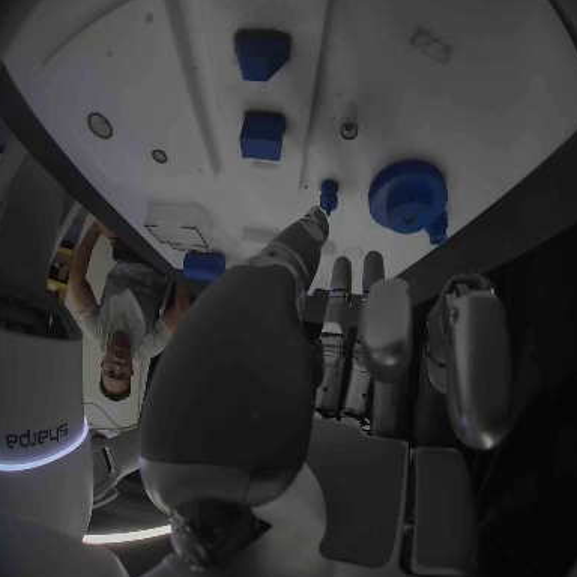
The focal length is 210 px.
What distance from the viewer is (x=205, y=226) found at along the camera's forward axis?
20.0 centimetres

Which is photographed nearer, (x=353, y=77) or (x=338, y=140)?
(x=353, y=77)

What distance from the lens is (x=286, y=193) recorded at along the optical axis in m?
0.153

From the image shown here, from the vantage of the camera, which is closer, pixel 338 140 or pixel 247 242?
pixel 338 140

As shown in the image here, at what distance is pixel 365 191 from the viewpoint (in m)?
0.144

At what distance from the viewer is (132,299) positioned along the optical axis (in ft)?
3.086

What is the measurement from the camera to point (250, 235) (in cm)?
21.8

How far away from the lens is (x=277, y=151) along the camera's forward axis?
98mm

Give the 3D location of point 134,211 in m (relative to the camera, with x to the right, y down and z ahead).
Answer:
(-0.180, -0.073, 0.196)

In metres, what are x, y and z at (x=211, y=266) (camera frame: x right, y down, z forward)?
(-0.110, -0.025, 0.280)

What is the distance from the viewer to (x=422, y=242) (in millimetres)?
171

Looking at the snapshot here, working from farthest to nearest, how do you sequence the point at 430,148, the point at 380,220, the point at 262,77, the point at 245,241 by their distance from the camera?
1. the point at 245,241
2. the point at 380,220
3. the point at 430,148
4. the point at 262,77

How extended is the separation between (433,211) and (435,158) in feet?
0.109

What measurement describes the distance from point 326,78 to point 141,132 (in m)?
0.117

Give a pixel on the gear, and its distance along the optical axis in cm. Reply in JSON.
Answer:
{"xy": [406, 197], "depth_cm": 11.7}

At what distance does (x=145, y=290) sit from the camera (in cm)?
105.0

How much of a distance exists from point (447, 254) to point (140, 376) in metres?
1.752

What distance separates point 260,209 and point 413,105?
0.459ft
